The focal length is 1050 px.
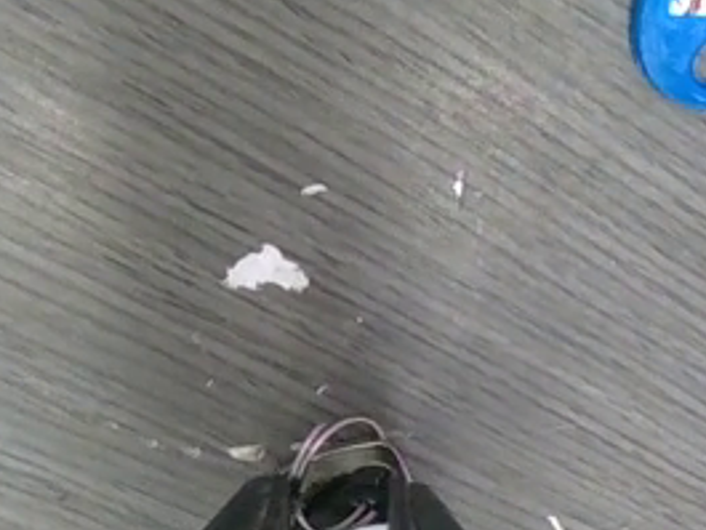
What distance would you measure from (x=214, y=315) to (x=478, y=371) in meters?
0.038

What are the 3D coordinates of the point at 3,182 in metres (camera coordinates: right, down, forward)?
(-0.043, -0.010, 0.129)

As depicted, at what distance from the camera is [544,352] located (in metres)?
0.147

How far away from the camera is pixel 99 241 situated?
0.439 ft

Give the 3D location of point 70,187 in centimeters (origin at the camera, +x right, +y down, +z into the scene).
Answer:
(-3.5, -0.9, 13.1)

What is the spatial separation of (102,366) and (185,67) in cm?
4.2

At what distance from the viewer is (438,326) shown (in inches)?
5.66

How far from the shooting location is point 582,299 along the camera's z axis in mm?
145

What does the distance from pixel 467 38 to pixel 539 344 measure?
0.044 m

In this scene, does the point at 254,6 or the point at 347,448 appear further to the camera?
the point at 347,448

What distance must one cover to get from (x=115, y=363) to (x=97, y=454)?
0.015m

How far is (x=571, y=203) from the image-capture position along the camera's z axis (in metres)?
0.139

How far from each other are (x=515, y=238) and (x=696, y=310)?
0.029 meters

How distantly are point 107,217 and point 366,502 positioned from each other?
5.6cm

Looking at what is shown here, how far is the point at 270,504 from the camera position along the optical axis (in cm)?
12.9

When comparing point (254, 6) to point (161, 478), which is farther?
point (161, 478)

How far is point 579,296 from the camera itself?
144 mm

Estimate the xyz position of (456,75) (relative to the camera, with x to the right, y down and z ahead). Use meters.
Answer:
(0.013, -0.023, 0.130)

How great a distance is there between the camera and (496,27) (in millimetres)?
129

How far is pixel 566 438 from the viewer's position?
15.4 cm
